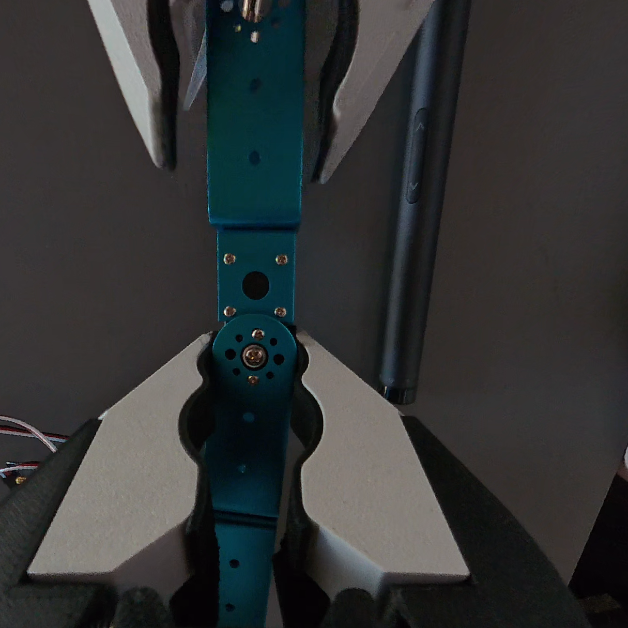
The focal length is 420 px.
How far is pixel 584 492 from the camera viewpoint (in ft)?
0.71

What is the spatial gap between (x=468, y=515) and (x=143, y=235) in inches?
6.41

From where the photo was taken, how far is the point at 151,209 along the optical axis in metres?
0.18

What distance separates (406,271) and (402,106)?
0.199 feet

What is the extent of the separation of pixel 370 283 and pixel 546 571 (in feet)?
0.45

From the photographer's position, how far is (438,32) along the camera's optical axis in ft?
0.53

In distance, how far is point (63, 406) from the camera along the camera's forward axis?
19.3cm

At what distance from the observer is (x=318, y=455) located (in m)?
0.08

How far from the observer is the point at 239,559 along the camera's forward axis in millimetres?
123

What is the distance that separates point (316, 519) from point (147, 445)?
38 millimetres

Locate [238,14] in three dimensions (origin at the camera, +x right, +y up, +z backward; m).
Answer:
(-0.020, 0.072, -0.113)

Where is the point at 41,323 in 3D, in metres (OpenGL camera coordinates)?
(-0.131, -0.005, -0.184)

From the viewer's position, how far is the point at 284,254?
0.12 meters

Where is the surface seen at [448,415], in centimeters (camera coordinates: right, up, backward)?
(6.2, -5.1, -20.4)

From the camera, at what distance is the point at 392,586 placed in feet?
0.20

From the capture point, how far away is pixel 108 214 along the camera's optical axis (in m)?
0.18
